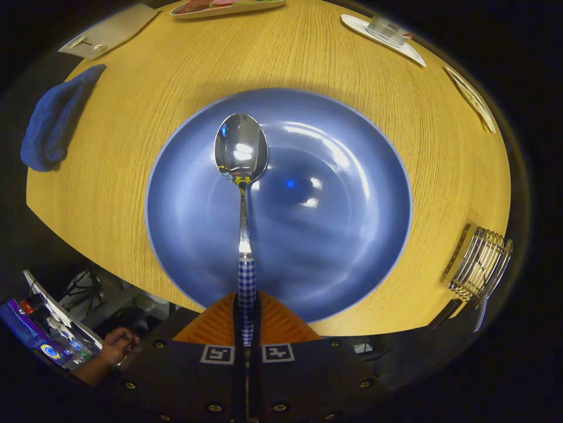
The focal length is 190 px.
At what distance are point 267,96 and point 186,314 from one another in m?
0.528

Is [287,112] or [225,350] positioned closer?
[225,350]

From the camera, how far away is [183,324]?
1.090 ft

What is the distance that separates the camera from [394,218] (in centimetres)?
14.0

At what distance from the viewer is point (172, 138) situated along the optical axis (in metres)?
0.106

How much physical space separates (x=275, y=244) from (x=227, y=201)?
0.056 meters

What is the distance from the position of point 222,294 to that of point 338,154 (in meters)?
0.163

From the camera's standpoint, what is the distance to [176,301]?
170 mm

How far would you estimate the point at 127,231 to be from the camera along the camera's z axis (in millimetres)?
156

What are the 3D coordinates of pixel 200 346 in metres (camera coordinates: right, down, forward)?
(-0.031, 0.067, 0.057)

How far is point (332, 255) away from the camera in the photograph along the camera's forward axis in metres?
0.156

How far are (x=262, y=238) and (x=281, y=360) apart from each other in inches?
4.33

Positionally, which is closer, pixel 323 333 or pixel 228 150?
pixel 228 150

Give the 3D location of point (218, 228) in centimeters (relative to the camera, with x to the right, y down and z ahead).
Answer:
(-5.1, 1.6, 15.0)

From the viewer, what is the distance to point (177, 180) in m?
0.129

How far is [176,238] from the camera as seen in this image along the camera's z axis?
0.449 feet

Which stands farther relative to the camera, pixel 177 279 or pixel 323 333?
pixel 323 333

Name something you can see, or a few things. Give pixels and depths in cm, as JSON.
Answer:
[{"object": "spoon", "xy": [241, 150], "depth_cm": 13.1}, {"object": "blue plate", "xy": [338, 247], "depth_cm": 15.5}]
